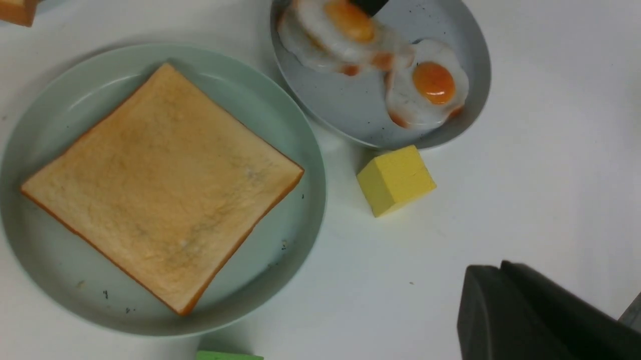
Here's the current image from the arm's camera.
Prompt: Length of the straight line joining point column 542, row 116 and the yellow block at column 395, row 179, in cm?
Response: roughly 18.9 cm

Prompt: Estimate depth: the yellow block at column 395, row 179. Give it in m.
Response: roughly 0.301 m

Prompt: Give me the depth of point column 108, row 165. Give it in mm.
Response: roughly 269 mm

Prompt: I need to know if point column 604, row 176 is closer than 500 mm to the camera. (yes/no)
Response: yes

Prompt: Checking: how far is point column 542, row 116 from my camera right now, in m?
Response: roughly 0.405 m

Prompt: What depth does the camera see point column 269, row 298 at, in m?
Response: roughly 0.265 m

